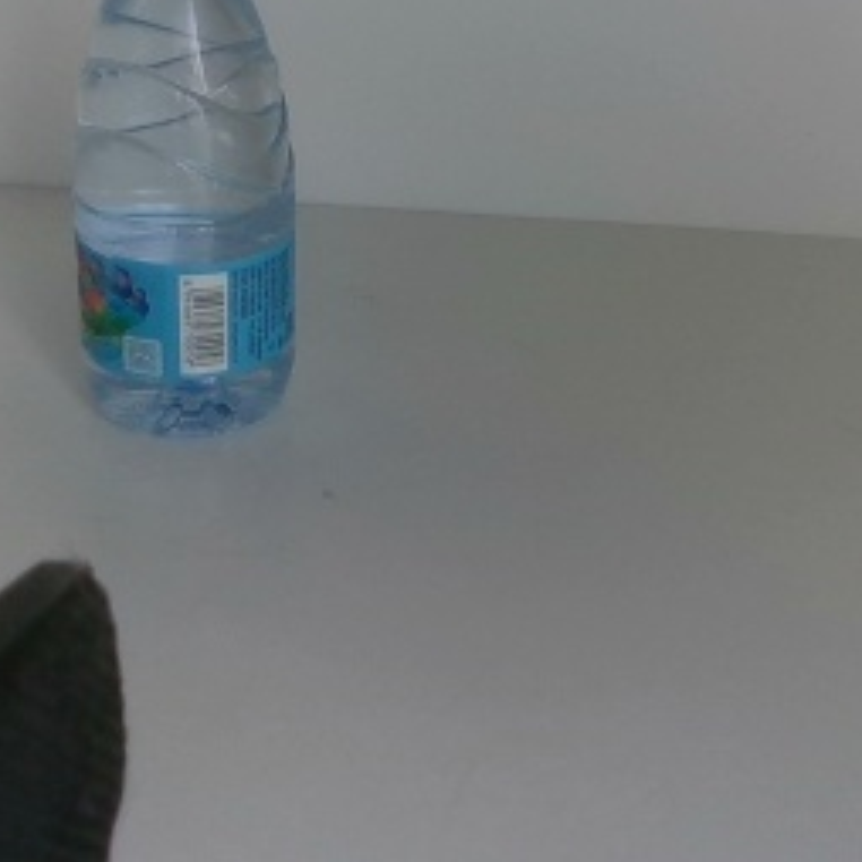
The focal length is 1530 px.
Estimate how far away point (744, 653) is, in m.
0.414
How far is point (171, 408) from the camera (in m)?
0.482
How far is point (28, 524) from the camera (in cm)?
43.8
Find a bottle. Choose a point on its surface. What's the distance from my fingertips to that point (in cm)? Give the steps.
Where the fingertips would meet: at (598, 661), depth ≈ 11.9 cm
Bottle: at (184, 157), depth ≈ 45.8 cm
Ahead = object depth - fingertip depth = 45.8 - 11.9 = 33.9 cm
Right of the fingertips ≈ -10.5 cm
Down from the fingertips ≈ -6.0 cm
Total distance = √(ahead² + right² + down²) = √(33.9² + (-10.5)² + (-6.0)²) = 36.0 cm
